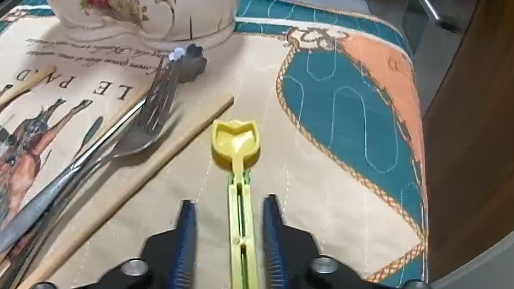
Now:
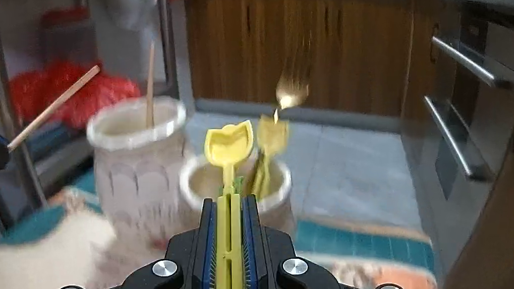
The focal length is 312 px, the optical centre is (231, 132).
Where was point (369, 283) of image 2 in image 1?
[335, 45]
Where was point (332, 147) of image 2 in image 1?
hidden
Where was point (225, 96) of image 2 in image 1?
out of view
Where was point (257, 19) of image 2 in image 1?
out of view
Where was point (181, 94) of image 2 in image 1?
out of view
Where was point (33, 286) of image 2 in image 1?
out of view
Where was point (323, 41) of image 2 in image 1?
out of view
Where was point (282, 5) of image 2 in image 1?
out of view
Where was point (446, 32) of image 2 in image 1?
out of view
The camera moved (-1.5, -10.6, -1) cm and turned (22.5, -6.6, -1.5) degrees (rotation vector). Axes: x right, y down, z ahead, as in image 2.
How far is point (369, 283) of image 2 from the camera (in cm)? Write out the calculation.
Same point in image 1: (335, 45)
Lens distortion: too large to triangulate
Depth by eye ≈ 22.5 cm
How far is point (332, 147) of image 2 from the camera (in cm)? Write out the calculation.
Same point in image 1: hidden, so can't triangulate
Depth by eye ≈ 144.8 cm
